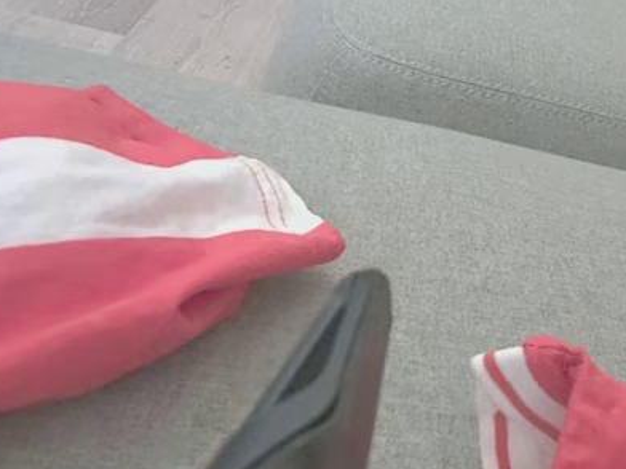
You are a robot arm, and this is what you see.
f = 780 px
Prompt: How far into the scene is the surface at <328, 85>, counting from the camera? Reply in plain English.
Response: Seen from the camera, the surface at <328, 85> lies at a depth of 0.568m.

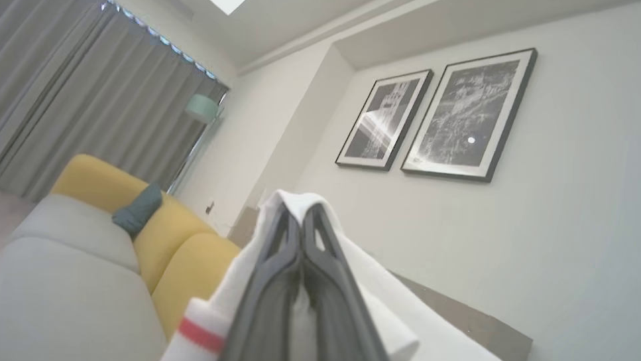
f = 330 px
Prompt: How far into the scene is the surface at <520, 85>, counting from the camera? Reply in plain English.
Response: Seen from the camera, the surface at <520, 85> lies at a depth of 1.358m.

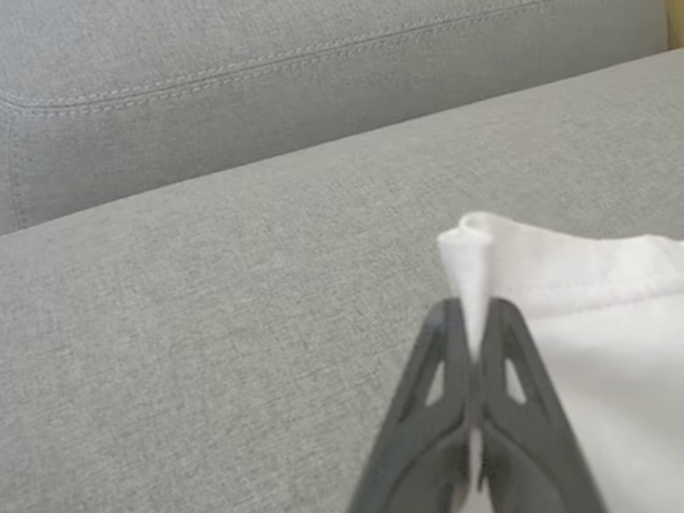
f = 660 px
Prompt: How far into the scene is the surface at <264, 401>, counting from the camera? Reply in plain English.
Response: Seen from the camera, the surface at <264, 401> lies at a depth of 0.229m.

